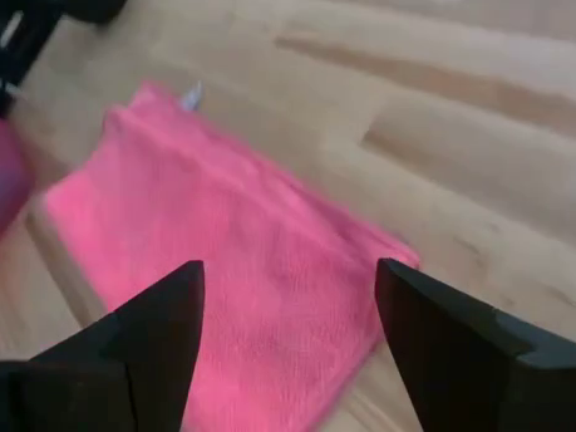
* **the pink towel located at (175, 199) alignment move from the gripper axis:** Left: 7.3 cm, then down: 4.9 cm
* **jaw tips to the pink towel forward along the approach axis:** 20.1 cm
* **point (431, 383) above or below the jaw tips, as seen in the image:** Below
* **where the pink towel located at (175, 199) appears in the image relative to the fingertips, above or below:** Above
